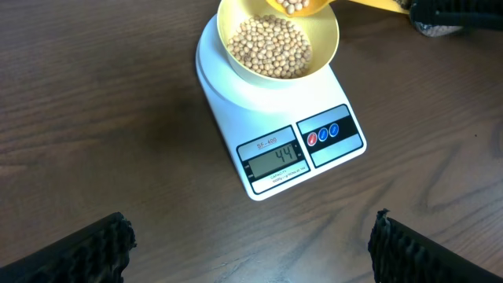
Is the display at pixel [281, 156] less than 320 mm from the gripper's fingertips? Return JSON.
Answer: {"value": true}
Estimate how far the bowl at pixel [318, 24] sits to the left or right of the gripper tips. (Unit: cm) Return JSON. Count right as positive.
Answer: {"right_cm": 6.9}
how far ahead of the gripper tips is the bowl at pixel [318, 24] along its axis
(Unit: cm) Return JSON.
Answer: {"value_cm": 22.7}
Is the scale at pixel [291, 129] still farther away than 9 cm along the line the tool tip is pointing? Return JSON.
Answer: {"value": true}
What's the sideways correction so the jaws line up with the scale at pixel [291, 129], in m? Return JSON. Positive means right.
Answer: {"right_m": 0.041}
